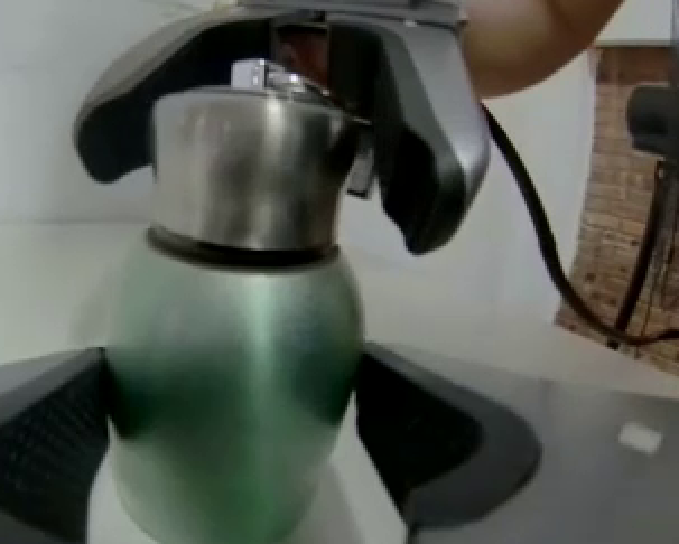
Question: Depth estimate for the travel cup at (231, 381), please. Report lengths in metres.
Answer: ~0.085 m

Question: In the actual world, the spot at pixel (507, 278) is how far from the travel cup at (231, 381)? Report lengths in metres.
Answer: ~1.297 m

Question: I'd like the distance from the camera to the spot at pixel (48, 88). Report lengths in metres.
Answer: ~0.240 m

